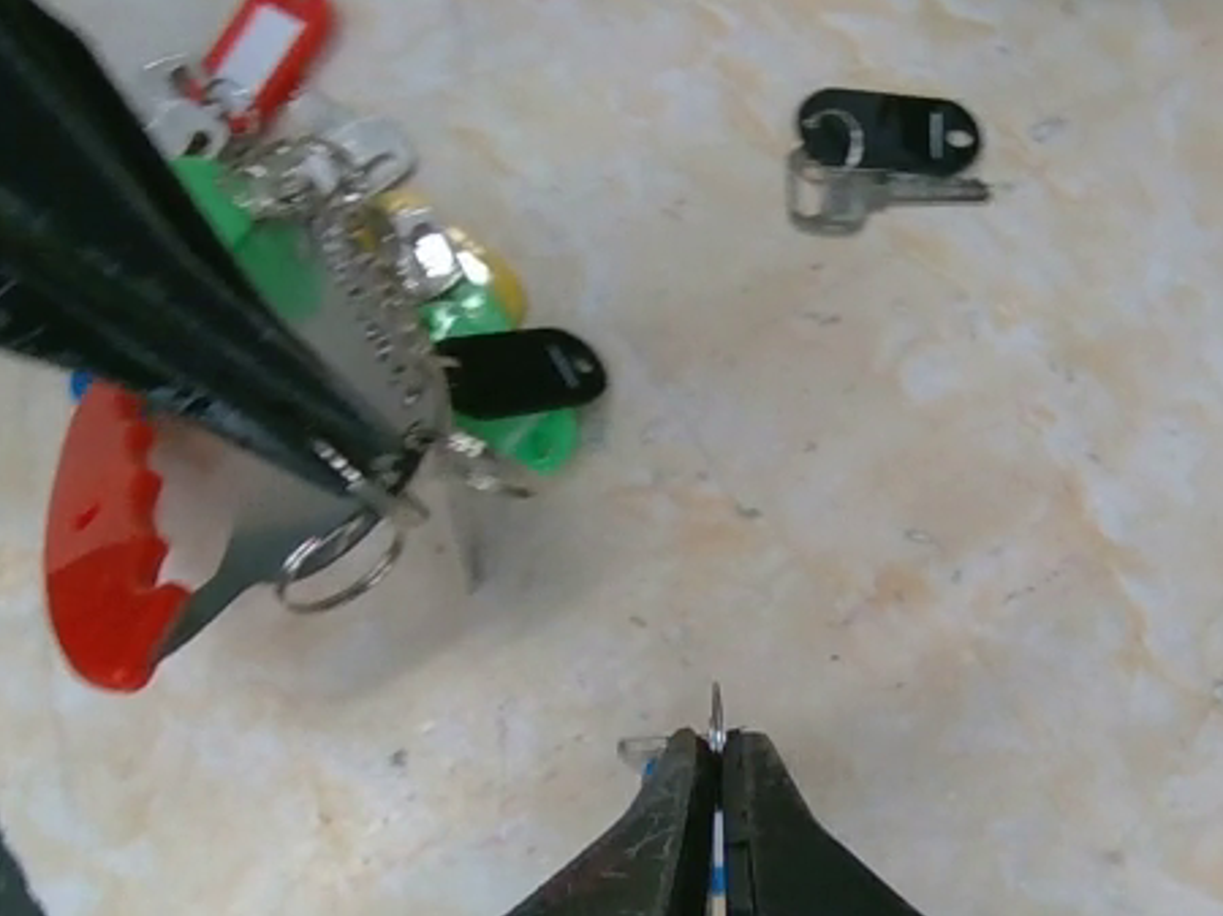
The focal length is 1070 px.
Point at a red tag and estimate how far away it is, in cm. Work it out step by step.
Location: (275, 36)
Edges: (228, 23), (304, 76)
Size in pixels = √((304 - 228)² + (76 - 23)²) = 93 px
True size ≈ 2.4 cm
Distance = focal length · true size / size in pixels = 1070 · 2.4 / 93 = 27.6 cm
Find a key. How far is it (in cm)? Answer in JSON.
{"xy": [849, 194], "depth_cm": 27.2}
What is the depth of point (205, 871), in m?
0.244
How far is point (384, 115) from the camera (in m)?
0.271
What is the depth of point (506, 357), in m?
0.253
